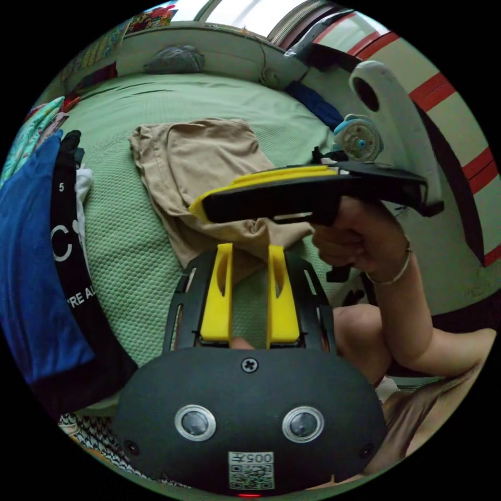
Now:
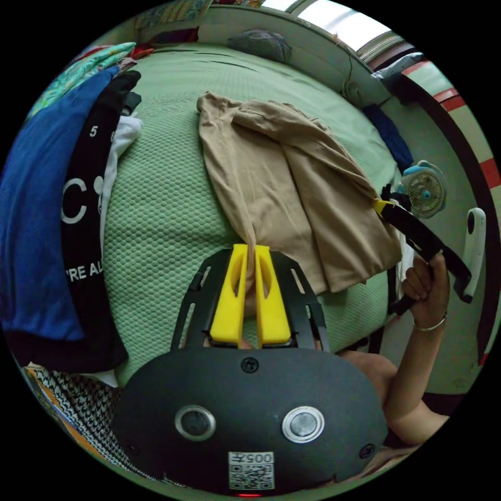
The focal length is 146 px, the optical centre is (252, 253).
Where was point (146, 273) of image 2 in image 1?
[129, 284]
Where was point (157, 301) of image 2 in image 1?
[145, 304]
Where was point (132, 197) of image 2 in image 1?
[102, 230]
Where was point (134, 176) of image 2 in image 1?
[98, 214]
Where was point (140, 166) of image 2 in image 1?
[101, 205]
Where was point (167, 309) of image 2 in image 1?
[155, 308]
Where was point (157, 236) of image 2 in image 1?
[129, 252]
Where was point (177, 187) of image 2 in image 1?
[133, 211]
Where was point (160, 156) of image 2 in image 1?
[114, 193]
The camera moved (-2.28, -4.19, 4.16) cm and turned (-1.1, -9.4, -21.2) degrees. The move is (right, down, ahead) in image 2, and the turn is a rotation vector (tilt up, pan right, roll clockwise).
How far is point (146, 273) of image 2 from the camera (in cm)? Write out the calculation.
Match in image 1: (129, 284)
Lens distortion: too large to triangulate
Depth by eye ≈ 14.1 cm
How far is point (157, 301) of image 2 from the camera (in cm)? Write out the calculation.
Match in image 1: (145, 304)
Lens distortion: too large to triangulate
Depth by eye ≈ 14.4 cm
